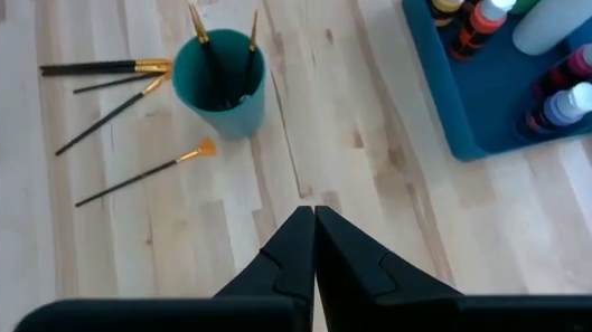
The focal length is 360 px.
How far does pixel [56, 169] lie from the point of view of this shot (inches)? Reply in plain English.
The distance from the camera to pixel [56, 169] is 17.0 inches.
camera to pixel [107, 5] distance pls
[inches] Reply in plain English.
Pixel [107, 5] appears at a camera distance of 19.1 inches.
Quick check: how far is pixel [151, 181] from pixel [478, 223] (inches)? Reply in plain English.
The actual distance between pixel [151, 181] and pixel [478, 223] is close to 15.0 inches.
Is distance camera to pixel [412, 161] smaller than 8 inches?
No.
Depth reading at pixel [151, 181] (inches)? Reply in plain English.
From the viewpoint of this photo, pixel [151, 181] is 16.9 inches away.
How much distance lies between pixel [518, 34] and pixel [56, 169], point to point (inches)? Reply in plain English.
Pixel [56, 169] lies at a distance from pixel [518, 34] of about 23.2 inches.
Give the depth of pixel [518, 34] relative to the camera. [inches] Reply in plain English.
Pixel [518, 34] has a depth from the camera of 17.7 inches.
